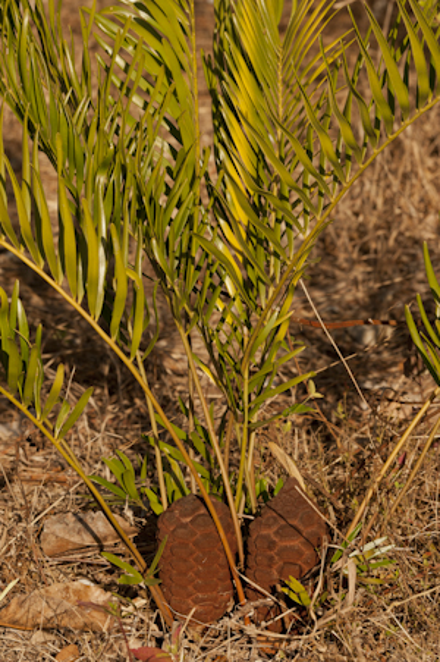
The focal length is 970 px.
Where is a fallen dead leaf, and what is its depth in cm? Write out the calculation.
Position in the image: (79, 532)
Endpoints: (40, 539), (135, 527)
Size in pixels = √((135 - 40)² + (539 - 527)²) = 96 px
Real size ≈ 13.2 cm
Depth = focal length × real size / size in pixels = 970 × 13.2 / 96 = 133.4 cm
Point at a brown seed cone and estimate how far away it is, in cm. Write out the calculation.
Position in the image: (282, 543)
Endpoints: (258, 620), (297, 480)
Size in pixels = √((297 - 258)² + (620 - 480)²) = 145 px
Real size ≈ 17.2 cm
Depth = focal length × real size / size in pixels = 970 × 17.2 / 145 = 115.1 cm
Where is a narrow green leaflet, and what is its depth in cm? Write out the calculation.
Position in the image: (75, 413)
Endpoints: (59, 438), (91, 388)
Size in pixels = √((91 - 59)² + (438 - 388)²) = 59 px
Real size ≈ 6.5 cm
Depth = focal length × real size / size in pixels = 970 × 6.5 / 59 = 106.9 cm
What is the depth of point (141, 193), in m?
1.05
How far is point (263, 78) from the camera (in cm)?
109.9
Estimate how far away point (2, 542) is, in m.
1.32
